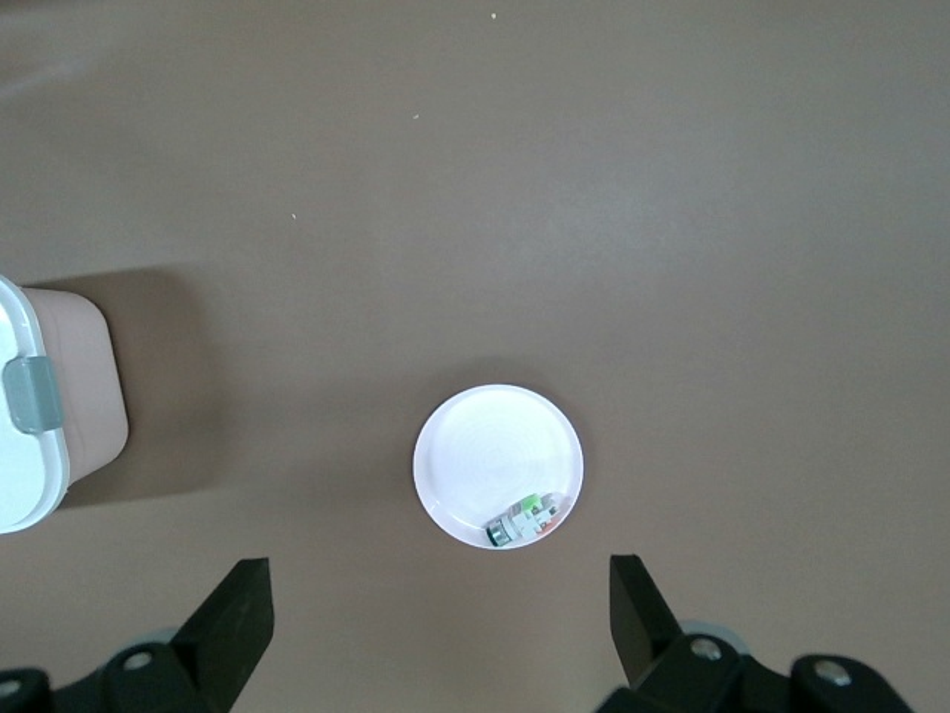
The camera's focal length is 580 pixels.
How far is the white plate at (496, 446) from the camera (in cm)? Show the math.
Actual size ≈ 18.3 cm
Edge pixels: (416, 487), (577, 442)
Apparent size = √((577 − 416)² + (487 − 442)²) = 167 px
Distance = focal length × actual size ÷ apparent size = 580 × 18.3 ÷ 167 = 63.6 cm
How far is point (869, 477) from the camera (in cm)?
62.8
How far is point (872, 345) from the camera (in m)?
0.61
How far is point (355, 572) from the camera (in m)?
0.66
